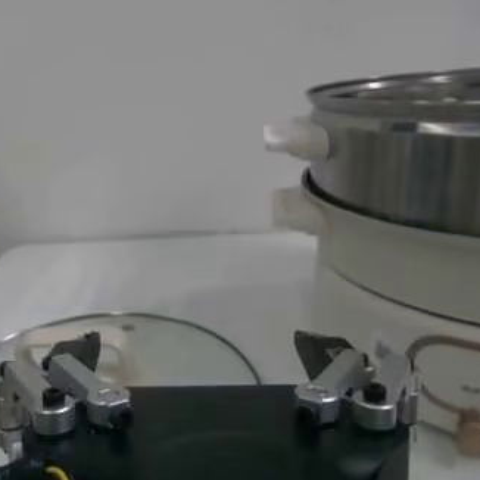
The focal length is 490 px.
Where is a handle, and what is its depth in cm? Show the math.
Position in the image: (295, 136)
Edges: (264, 139), (329, 139)
Apparent size = 329 - 264 = 65 px
True size: about 4.6 cm
Distance = focal length * true size / apparent size = 490 * 4.6 / 65 = 34.7 cm
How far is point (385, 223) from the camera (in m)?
0.30
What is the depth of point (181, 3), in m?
0.63
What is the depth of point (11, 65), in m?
0.67
